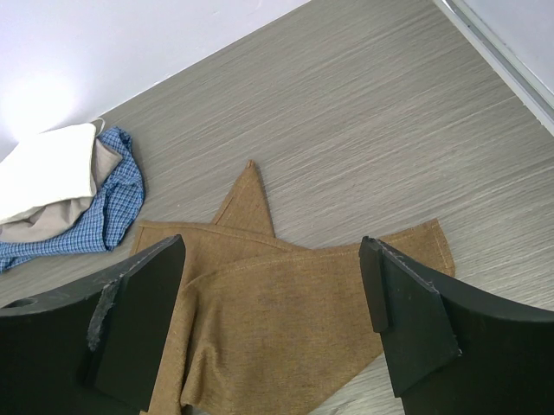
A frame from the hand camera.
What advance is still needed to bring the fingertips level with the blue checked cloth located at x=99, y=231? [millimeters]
189 mm

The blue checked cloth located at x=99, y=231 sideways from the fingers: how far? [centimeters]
24.5 cm to the left

